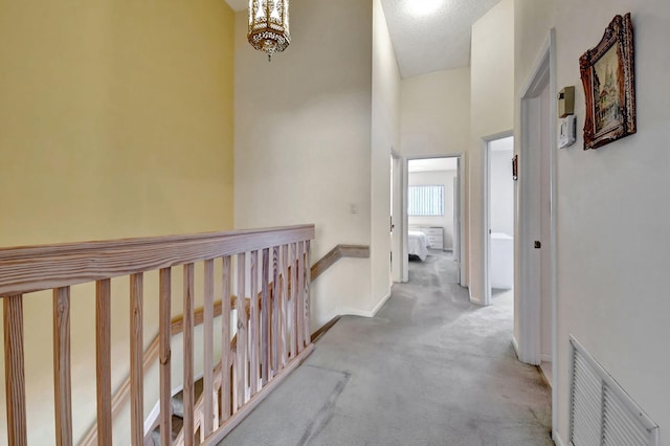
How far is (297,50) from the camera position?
323 cm

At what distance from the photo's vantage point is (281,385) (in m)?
1.81

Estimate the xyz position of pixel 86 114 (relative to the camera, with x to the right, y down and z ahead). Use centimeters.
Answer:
(-174, -76, 208)

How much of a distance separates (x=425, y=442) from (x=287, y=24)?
2.59 meters

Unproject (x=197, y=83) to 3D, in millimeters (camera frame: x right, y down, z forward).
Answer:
(-1387, -1408, 2996)

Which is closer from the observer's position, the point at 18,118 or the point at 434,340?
the point at 18,118

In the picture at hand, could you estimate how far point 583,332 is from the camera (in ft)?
3.59

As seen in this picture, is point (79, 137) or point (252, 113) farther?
point (252, 113)

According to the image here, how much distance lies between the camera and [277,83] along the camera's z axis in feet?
10.9

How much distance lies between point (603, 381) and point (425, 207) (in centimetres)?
808

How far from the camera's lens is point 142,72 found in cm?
245

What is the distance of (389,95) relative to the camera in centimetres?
380

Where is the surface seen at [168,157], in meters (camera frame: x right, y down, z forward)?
(-1.52, -0.59, 2.70)

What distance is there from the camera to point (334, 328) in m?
2.74

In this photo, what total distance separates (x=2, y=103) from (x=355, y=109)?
99.0 inches

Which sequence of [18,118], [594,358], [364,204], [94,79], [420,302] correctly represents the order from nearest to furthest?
[594,358]
[18,118]
[94,79]
[364,204]
[420,302]

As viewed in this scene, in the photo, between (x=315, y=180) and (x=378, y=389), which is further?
(x=315, y=180)

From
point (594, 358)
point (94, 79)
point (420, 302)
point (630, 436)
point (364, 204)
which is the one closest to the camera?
point (630, 436)

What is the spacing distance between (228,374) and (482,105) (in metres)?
3.63

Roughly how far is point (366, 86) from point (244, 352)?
8.50 ft

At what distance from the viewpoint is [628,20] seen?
31.2 inches

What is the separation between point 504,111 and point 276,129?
2.44 meters

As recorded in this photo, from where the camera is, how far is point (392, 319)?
2953mm
